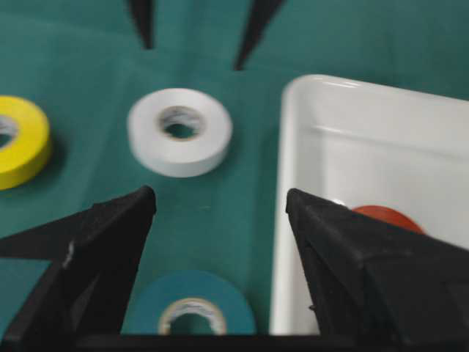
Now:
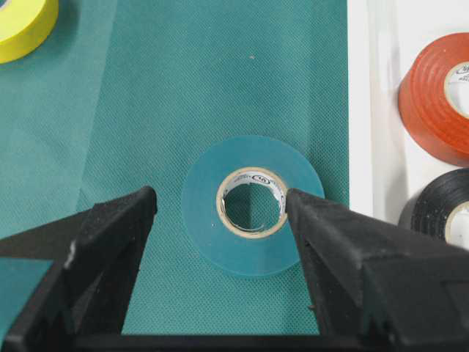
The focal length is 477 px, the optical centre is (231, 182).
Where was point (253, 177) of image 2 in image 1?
[195, 307]
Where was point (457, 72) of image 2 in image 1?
hidden
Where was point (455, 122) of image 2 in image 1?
hidden
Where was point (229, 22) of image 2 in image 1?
[191, 178]
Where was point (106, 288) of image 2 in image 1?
on the gripper
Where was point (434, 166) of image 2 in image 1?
hidden
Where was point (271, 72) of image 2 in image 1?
[221, 221]
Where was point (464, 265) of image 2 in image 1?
on the gripper
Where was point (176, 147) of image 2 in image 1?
hidden
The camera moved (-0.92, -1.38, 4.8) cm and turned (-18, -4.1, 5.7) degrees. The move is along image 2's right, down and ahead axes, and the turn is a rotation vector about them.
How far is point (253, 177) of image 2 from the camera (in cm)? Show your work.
Same point in image 1: (195, 307)
Lens distortion: small
With the camera's turn undone = (195, 307) rotated by (18, 4.1, -5.7) degrees = (235, 156)
Parallax in y = 156 − 177 = -21 px
Pixels from centre = 156 − 182 = -26 px
Depth = (focal length × move down − pixels from centre × move ahead) ÷ parallax = (477 × (-1.38) − (-26) × 4.8) ÷ (-21) = (-658.26 − (-124.8)) ÷ (-21) = -533.46 ÷ (-21) = 25.4 cm
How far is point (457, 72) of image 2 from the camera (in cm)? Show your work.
Same point in image 1: hidden, so can't triangulate
Estimated depth ≈ 26.4 cm
